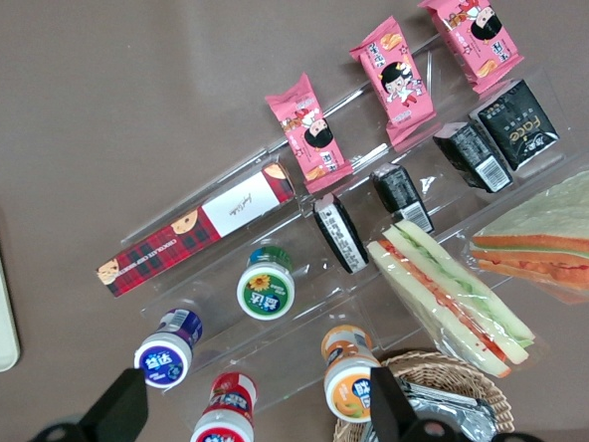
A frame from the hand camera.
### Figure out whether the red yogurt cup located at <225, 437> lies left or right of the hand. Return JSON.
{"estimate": "left"}

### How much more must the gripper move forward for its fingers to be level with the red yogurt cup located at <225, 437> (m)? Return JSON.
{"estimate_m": 0.157}

